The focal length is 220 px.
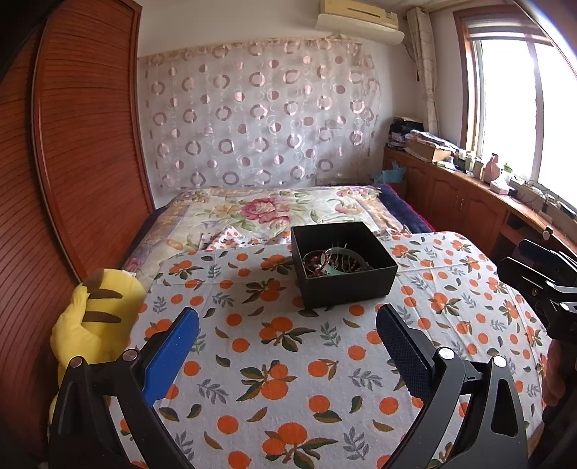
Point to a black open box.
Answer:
(343,265)

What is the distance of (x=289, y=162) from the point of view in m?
2.04

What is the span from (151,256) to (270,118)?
1.64m

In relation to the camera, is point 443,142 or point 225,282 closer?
point 225,282

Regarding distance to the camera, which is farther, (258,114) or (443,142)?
(258,114)

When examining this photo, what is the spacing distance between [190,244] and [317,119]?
166.4 centimetres

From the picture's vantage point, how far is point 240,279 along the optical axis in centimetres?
33.8

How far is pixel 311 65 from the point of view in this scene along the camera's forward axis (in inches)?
59.89

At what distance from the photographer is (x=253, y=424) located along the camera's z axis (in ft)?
0.52

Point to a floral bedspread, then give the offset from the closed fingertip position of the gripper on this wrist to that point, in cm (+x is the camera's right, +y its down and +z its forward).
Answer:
(267, 213), offset (-10.9, -20.3, 102.0)

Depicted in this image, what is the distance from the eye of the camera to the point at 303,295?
0.966 ft

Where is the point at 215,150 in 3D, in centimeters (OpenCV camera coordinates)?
(-68.6, -89.0, 186.8)

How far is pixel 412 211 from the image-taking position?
113.2 centimetres

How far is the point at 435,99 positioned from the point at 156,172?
2880 millimetres

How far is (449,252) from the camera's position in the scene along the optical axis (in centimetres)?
37.5

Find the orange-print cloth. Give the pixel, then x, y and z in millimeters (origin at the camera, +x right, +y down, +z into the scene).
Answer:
(281, 361), at (-7, 128, 222)

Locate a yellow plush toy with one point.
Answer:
(94, 318)

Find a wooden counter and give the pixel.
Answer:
[469,195]

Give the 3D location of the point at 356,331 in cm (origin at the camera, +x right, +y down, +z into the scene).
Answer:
(8.4, 10.6, 25.1)

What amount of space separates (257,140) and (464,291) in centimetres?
200.1

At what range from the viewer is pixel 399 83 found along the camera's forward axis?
1639mm

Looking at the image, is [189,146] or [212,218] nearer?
[212,218]
